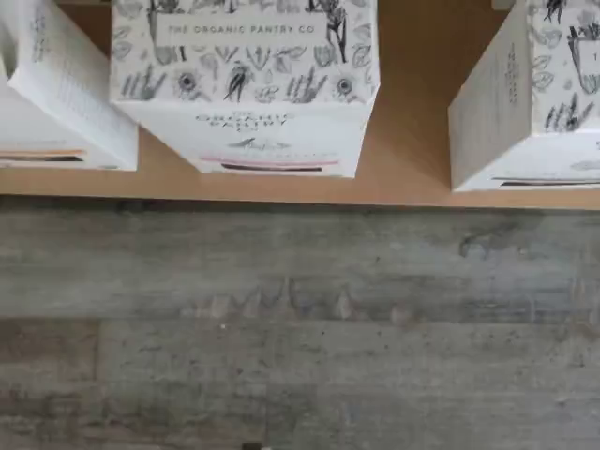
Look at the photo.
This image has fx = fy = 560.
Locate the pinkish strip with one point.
(272, 160)
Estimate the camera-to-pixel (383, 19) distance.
437 millimetres.
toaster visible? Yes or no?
No.
